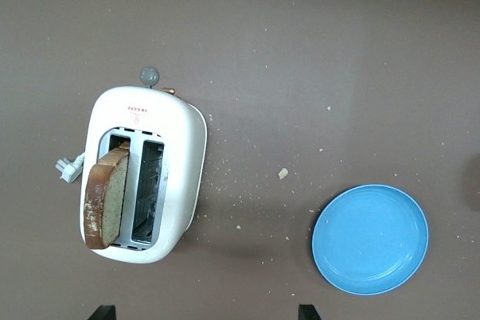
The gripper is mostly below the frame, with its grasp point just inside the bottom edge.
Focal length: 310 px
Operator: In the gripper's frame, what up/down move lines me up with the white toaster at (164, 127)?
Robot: Up: 123 millimeters
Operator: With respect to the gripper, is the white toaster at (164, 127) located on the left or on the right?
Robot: Left
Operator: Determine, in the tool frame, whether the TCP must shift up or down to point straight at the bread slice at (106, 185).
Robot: Up
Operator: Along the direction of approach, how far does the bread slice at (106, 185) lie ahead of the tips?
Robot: 154 millimeters
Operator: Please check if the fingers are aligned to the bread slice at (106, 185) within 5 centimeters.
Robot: Nope
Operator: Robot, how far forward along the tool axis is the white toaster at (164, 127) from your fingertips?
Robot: 211 millimeters
